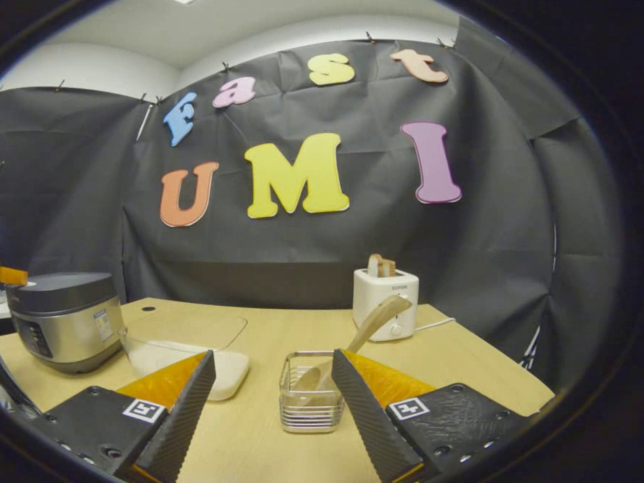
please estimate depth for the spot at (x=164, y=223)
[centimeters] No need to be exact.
92
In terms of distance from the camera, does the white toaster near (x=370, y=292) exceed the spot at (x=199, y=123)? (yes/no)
No
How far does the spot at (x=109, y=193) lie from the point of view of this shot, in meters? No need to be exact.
0.88
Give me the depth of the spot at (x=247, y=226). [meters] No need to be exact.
0.83
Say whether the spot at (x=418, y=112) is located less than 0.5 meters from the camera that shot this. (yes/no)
No
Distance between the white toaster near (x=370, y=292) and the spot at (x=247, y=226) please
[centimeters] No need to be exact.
52
